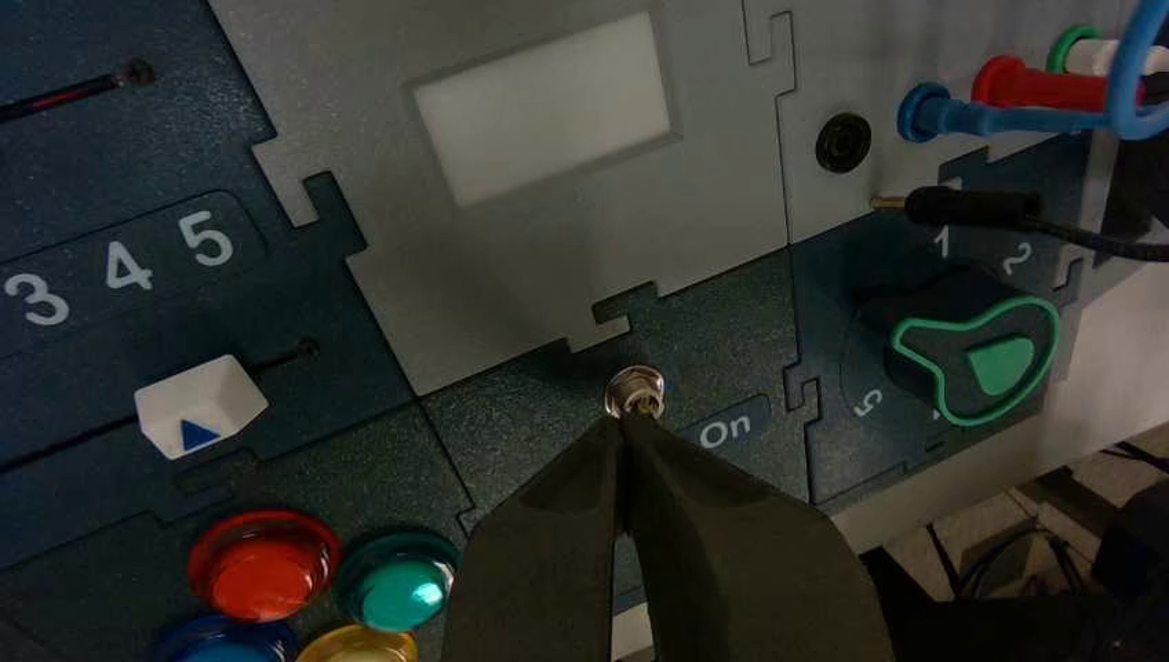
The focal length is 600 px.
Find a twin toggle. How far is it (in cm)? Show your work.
Position in the image: (636, 395)
Edge pixels: (605, 390), (663, 392)
Size in pixels = √((663 − 605)² + (392 − 390)²) = 58 px
Real size ≈ 1.5 cm
Depth = focal length × real size ÷ size in pixels = 600 × 1.5 ÷ 58 = 15.5 cm
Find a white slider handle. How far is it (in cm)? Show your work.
Position in the image: (200, 408)
Edge pixels: (186, 371), (215, 443)
Size in pixels = √((215 − 186)² + (443 − 371)²) = 78 px
Real size ≈ 1.5 cm
Depth = focal length × real size ÷ size in pixels = 600 × 1.5 ÷ 78 = 11.5 cm
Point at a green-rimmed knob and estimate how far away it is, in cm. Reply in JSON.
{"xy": [979, 362], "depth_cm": 16.3}
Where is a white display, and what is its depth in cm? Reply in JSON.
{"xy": [543, 104], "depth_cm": 11.8}
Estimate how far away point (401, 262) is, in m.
0.124
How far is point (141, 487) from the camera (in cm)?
12.7
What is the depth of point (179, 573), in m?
0.140
